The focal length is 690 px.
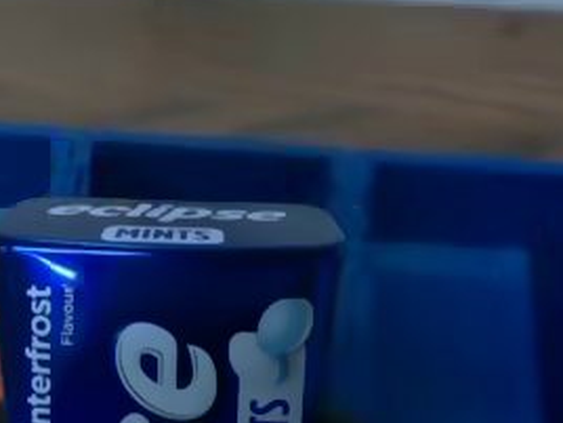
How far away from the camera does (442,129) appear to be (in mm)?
361

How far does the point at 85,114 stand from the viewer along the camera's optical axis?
34.6 centimetres

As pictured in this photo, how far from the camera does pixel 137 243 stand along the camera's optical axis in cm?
6.5

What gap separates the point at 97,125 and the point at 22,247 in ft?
0.96

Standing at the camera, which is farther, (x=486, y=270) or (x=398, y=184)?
(x=486, y=270)

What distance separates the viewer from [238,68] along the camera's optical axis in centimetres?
36.4

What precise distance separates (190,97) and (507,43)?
6.74 inches

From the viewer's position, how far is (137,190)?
10.82 inches

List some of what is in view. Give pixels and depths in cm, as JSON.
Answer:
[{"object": "held mint tin", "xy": [160, 373], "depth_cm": 6.6}]

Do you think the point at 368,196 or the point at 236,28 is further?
the point at 236,28

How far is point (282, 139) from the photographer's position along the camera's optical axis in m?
0.35

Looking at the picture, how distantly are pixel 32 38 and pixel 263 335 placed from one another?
341mm

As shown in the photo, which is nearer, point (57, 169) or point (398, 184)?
point (57, 169)

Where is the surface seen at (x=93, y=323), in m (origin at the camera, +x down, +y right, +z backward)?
(0.011, -0.018, -0.065)

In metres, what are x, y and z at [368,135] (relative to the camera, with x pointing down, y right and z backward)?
(-0.038, 0.042, -0.356)

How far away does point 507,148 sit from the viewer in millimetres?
360

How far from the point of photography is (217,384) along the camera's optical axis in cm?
6.6

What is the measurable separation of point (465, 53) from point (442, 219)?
0.12 meters
